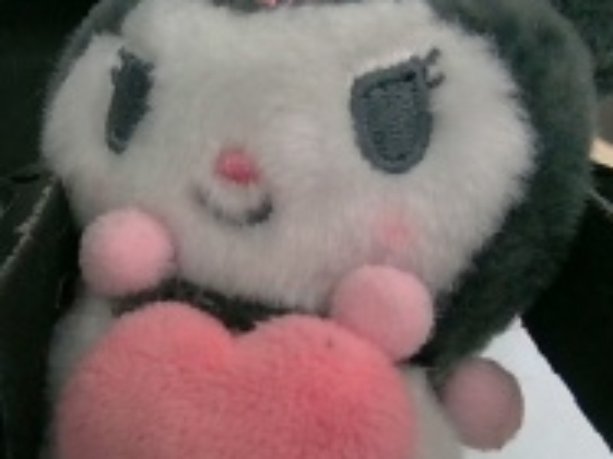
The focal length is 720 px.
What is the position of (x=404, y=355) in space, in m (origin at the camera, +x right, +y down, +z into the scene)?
(0.011, 0.014, 0.081)

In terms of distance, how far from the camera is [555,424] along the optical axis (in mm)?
273

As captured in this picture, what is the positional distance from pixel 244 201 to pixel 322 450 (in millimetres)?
30

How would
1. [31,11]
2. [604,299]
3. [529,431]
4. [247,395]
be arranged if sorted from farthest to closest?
1. [31,11]
2. [529,431]
3. [604,299]
4. [247,395]

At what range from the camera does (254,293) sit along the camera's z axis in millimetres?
84

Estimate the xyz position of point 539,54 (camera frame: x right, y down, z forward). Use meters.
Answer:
(0.026, -0.020, 0.082)

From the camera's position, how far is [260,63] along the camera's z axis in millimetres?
82

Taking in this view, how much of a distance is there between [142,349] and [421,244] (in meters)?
0.033

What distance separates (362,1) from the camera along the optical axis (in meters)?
0.083

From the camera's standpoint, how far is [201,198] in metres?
0.083

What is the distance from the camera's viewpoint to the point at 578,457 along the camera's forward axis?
0.875 ft

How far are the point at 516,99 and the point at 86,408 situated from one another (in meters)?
0.057

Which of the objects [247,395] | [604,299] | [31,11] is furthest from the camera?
[31,11]

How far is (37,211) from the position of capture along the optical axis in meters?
0.085

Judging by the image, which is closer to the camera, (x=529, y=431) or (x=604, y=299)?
(x=604, y=299)

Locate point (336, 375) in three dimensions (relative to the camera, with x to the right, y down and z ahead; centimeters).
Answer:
(0.3, 1.4, 6.9)

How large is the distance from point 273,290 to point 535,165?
33 millimetres

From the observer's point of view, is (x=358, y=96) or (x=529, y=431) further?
(x=529, y=431)

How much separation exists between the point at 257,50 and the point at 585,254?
0.164 feet

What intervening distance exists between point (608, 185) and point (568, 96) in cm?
2.1

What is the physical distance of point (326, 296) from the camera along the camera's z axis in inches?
3.26

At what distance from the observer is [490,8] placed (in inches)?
3.23
